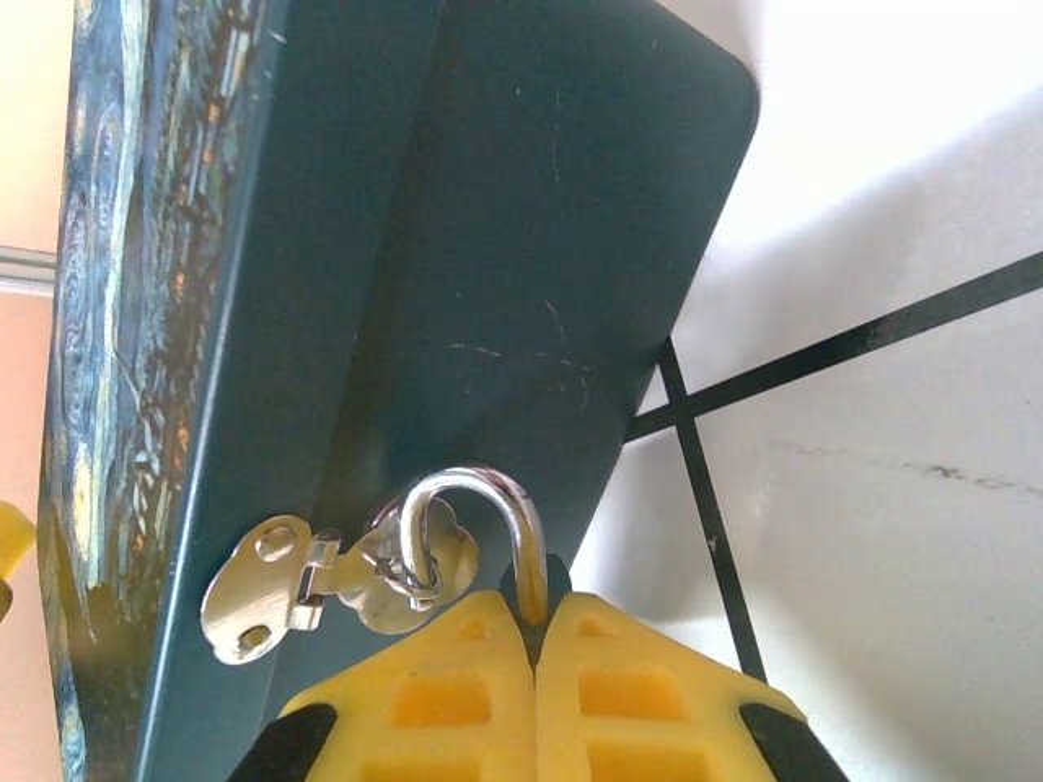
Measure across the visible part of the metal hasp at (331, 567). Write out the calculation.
Actual size ≈ 4.2 cm
Endpoints: (210, 584), (543, 540)
Apparent size = √((543 - 210)² + (584 - 540)²) = 336 px
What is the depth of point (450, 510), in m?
0.103
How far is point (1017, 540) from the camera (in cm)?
7.5
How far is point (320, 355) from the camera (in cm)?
7.3
